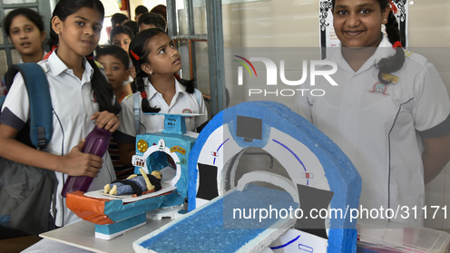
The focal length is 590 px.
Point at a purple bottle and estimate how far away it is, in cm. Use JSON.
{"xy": [92, 148], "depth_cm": 166.7}
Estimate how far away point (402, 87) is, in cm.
171.3
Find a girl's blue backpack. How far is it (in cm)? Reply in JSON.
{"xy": [15, 179], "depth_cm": 169.3}
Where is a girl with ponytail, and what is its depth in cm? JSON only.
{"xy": [381, 100], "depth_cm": 174.1}
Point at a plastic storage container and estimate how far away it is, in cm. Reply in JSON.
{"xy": [402, 248], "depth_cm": 127.3}
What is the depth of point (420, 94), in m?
1.69
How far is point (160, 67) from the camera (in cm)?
205.8
